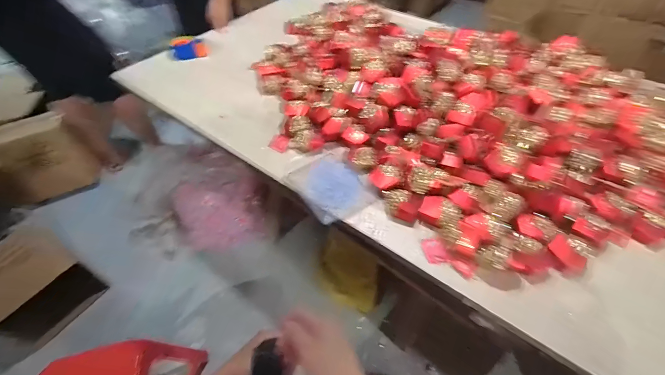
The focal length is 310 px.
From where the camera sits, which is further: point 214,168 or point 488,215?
point 214,168

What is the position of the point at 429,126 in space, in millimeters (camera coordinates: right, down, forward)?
(269, -169, 843)

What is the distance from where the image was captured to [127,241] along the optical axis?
5.292 feet

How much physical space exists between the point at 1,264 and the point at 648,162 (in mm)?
2585

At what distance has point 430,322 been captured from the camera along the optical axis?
1.28 m

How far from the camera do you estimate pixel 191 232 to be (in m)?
1.50

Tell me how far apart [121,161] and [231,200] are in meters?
0.93

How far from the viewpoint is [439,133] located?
2.966 feet

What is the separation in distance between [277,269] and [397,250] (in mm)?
945

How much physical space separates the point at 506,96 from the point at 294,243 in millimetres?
1108

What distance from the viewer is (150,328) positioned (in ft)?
5.05

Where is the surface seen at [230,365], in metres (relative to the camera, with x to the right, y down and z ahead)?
(-0.139, 0.243, 0.418)

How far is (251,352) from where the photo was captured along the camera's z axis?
0.43 m

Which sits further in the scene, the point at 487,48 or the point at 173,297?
the point at 173,297

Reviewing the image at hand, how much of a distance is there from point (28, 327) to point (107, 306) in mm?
292

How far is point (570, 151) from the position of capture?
32.77 inches

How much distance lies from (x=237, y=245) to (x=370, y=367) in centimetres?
83.9

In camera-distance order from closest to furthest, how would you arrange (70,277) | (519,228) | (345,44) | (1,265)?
(519,228) → (345,44) → (70,277) → (1,265)

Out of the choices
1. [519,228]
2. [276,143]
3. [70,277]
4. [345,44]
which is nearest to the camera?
[519,228]

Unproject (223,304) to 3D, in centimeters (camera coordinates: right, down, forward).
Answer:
(-55.0, 58.8, 154.1)

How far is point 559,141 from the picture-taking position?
2.728 ft

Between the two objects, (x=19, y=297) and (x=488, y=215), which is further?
(x=19, y=297)

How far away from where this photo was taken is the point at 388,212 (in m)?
0.78
